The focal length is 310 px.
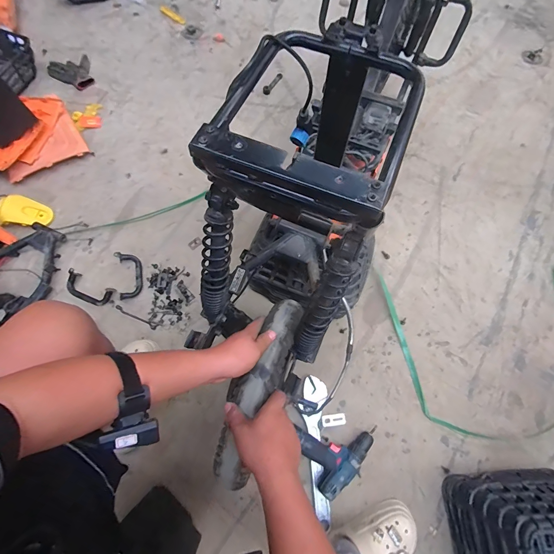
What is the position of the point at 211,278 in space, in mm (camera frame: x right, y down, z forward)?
(-111, 2, 531)

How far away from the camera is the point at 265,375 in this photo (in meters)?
0.507

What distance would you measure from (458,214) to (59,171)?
138.3cm

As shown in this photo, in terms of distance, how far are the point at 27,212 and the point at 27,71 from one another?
2.156 feet

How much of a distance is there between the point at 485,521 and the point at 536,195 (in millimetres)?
1014

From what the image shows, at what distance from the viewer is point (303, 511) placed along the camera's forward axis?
0.350m

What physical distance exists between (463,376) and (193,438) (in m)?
0.761

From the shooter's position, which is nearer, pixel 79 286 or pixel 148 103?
pixel 79 286

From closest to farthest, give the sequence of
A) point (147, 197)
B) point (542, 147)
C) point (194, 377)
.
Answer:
point (194, 377) → point (147, 197) → point (542, 147)

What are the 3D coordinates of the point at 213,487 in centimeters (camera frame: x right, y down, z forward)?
(-15.9, 53.2, 79.0)

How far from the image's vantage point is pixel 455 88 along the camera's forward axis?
1.263 metres

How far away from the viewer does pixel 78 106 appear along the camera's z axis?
1.205 metres

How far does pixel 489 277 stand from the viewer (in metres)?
0.983

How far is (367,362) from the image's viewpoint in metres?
0.896

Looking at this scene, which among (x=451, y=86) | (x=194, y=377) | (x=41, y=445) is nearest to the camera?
(x=41, y=445)

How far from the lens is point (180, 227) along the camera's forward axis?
0.990 m

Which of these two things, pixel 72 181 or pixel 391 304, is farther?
pixel 72 181

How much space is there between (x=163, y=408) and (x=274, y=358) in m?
0.469

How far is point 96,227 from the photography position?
3.342 feet

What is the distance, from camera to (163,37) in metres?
1.327

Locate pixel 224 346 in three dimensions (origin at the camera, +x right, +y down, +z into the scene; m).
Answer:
(-0.079, 0.104, 0.472)

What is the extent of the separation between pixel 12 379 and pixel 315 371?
715 mm

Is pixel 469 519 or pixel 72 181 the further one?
pixel 72 181
